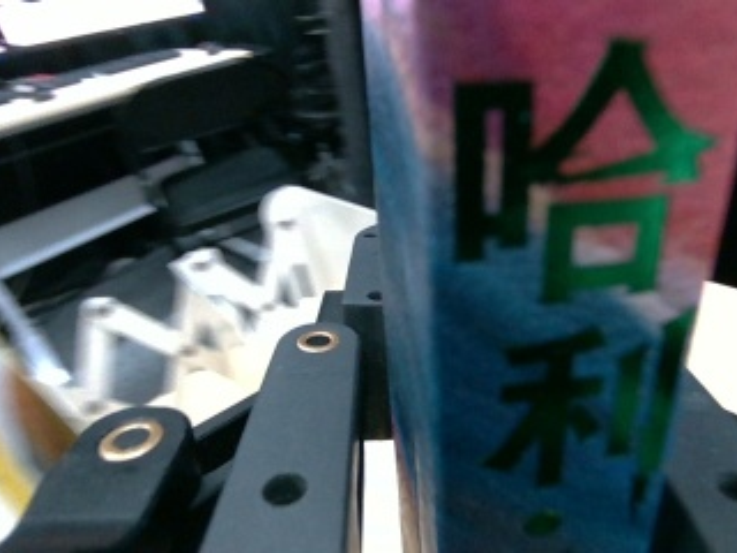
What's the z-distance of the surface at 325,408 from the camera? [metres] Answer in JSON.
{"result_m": 0.065}
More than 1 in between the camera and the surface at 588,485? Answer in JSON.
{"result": true}
